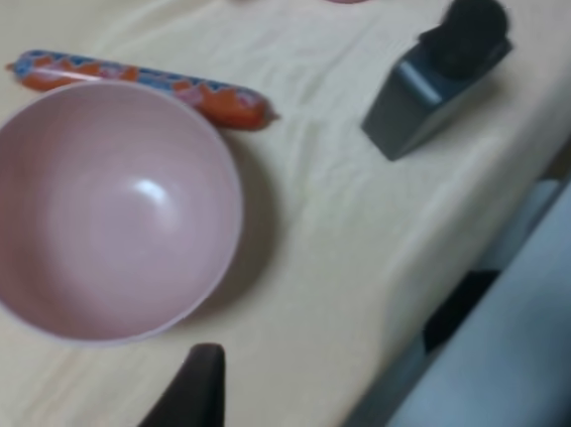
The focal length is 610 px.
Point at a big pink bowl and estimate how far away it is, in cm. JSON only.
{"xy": [103, 199], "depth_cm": 39.3}
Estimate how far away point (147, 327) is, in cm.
31.9
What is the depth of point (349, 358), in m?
0.383
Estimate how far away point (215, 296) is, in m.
0.389
